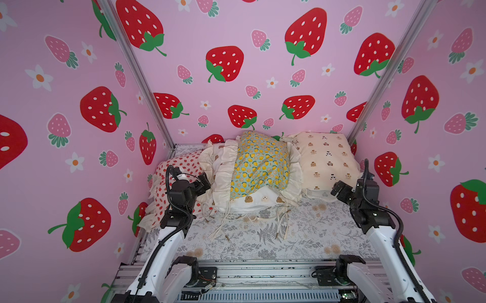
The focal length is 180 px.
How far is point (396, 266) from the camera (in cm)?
44.1
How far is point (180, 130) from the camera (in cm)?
118.4
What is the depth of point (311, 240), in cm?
84.8
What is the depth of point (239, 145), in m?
1.03
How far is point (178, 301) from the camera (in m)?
0.71
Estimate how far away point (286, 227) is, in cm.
88.9
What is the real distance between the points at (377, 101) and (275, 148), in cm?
59.9
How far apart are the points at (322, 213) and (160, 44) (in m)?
1.10
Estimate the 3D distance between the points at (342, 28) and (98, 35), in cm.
95.3
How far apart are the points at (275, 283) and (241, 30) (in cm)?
106.1
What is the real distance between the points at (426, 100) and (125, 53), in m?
1.25
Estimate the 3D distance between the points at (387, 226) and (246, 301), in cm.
56.6
